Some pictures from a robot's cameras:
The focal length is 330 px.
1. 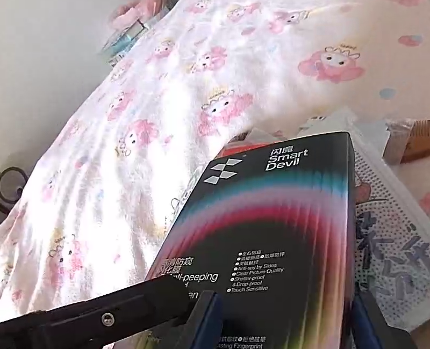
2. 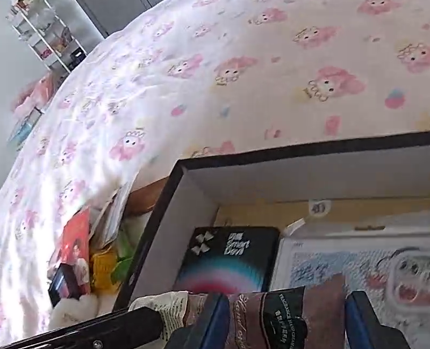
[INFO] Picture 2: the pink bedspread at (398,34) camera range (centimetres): 46
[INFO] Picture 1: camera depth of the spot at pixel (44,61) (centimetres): 183
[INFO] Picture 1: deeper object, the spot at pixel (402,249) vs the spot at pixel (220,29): spot at pixel (220,29)
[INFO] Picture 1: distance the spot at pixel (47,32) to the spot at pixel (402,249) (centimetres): 224
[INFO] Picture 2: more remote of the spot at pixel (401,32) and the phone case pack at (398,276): spot at pixel (401,32)
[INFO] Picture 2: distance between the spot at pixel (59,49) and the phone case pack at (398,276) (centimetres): 275
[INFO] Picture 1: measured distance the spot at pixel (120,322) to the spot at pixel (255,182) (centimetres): 11
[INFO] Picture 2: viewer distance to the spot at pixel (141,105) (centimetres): 69
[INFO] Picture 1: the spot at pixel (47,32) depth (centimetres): 179
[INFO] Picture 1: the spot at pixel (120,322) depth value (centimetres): 11
